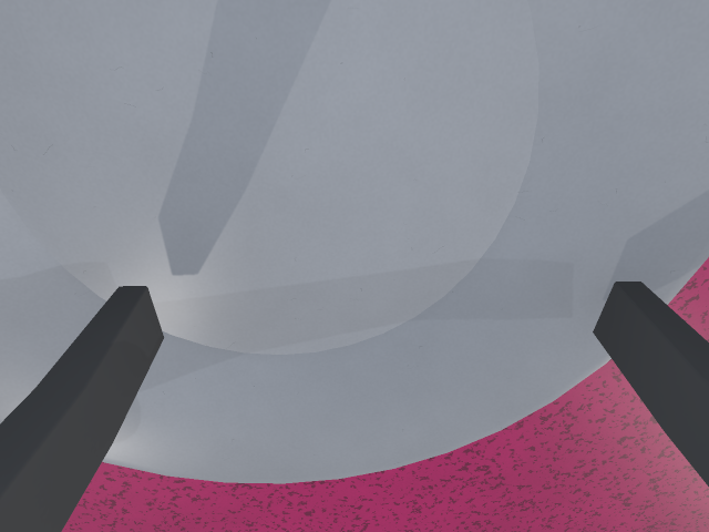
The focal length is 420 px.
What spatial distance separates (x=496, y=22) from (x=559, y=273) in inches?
2.43

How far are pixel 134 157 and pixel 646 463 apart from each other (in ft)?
0.720

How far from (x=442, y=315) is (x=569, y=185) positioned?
0.154ft

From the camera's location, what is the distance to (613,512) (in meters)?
0.199

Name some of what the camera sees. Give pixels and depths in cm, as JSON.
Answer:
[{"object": "plate", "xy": [342, 211], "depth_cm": 10.4}]

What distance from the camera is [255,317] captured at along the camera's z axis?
0.120 m

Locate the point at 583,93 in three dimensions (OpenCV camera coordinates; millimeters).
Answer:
(48, -36, 90)

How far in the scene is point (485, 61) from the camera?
8.8 cm

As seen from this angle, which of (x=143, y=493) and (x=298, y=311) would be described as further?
(x=143, y=493)

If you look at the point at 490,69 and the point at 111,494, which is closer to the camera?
the point at 490,69

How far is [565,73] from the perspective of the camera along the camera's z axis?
88 millimetres

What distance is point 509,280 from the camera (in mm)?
114

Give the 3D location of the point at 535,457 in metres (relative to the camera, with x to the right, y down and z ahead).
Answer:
(0.073, 0.077, 0.171)

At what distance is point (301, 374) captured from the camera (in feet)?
0.424

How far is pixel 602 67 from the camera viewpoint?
0.086 m

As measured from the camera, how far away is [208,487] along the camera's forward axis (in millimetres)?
168

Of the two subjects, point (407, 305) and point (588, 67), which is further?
point (407, 305)
